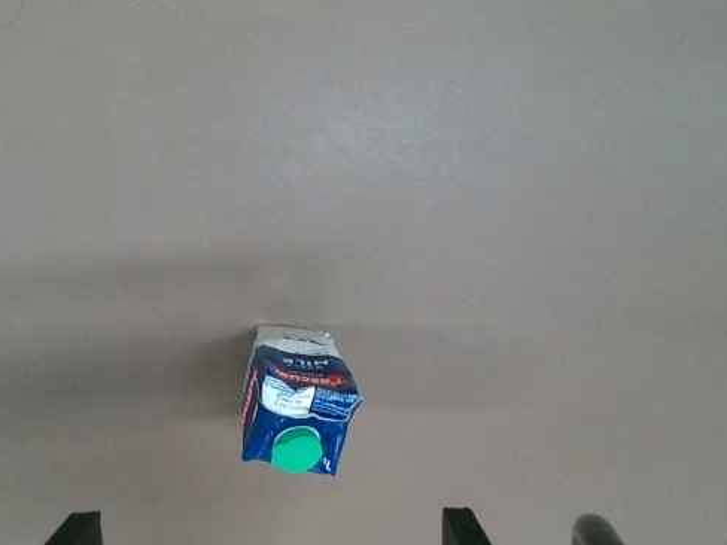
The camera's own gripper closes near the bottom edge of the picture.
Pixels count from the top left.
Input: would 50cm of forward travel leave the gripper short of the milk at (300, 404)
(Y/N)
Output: N
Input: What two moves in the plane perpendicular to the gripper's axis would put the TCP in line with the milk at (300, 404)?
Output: right 0.6cm, then down 2.8cm
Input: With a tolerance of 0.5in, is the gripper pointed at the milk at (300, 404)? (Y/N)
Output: N
